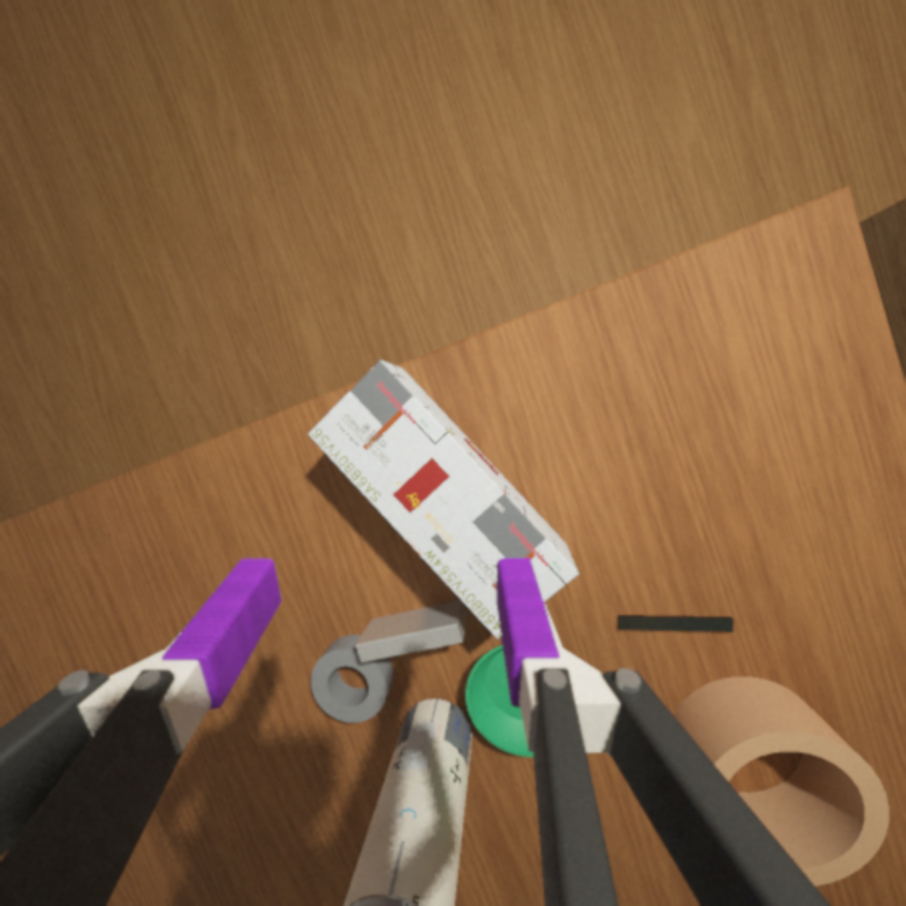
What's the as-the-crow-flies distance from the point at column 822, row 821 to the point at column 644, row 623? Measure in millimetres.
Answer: 151
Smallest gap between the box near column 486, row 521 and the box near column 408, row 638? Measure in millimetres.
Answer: 21
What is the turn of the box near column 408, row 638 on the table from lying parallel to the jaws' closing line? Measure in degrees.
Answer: 16
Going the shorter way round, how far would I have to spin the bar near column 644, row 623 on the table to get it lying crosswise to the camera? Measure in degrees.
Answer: 3
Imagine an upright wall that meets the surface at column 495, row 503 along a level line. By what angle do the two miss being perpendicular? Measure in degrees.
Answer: 1
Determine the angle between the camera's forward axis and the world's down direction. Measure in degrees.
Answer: 10
